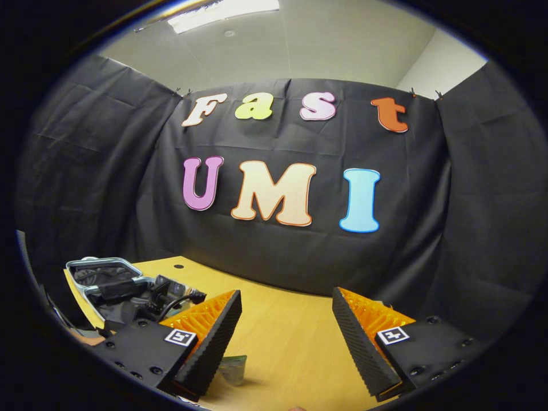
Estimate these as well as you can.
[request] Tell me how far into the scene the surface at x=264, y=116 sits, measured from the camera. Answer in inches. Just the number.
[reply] 34.1
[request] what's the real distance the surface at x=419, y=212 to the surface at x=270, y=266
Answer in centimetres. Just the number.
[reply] 74.2
